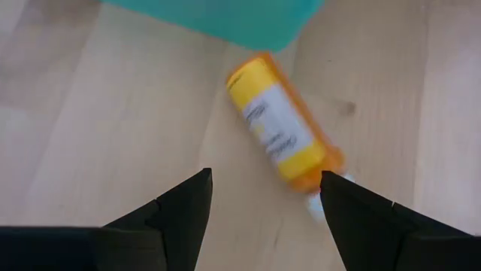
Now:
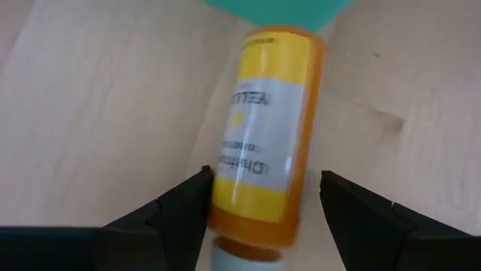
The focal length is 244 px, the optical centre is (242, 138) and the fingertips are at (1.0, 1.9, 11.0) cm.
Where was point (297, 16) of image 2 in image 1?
[271, 39]
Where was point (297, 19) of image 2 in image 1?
[271, 41]
